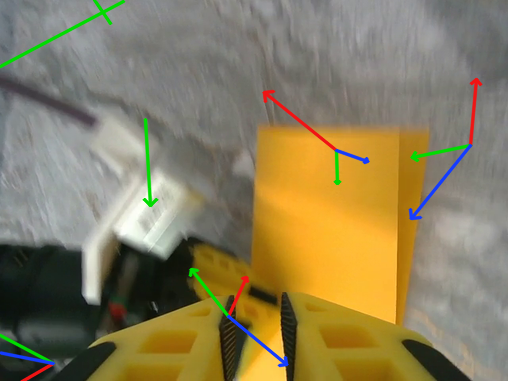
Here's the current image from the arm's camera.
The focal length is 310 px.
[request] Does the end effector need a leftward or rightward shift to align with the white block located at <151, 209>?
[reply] left
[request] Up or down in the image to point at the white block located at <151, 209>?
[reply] up
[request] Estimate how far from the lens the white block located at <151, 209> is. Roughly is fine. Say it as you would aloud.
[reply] five inches
